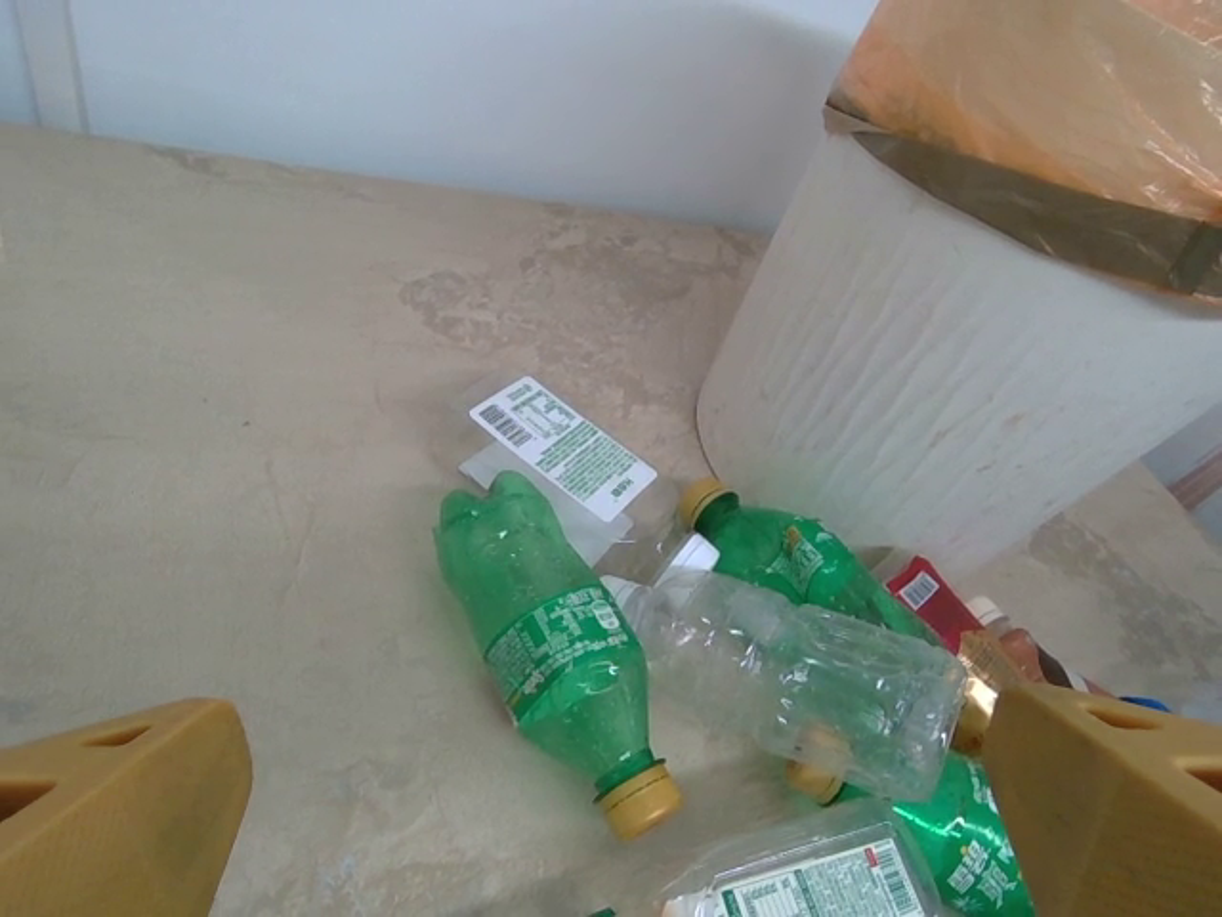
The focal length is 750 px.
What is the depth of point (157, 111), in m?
0.524
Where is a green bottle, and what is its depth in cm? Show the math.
Location: (558, 644)
Edge pixels: (485, 499), (649, 827)
Span in pixels = √((649 - 485)² + (827 - 499)²) = 367 px
Actual span ≈ 14.9 cm
Distance = focal length × actual span / span in pixels = 750 × 14.9 / 367 = 30.4 cm
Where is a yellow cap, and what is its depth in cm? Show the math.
Location: (646, 801)
Edge pixels: (610, 822), (674, 783)
Span in pixels = √((674 - 610)² + (822 - 783)²) = 75 px
Actual span ≈ 2.8 cm
Distance = focal length × actual span / span in pixels = 750 × 2.8 / 75 = 28.0 cm
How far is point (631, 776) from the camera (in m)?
0.282
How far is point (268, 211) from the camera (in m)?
0.503
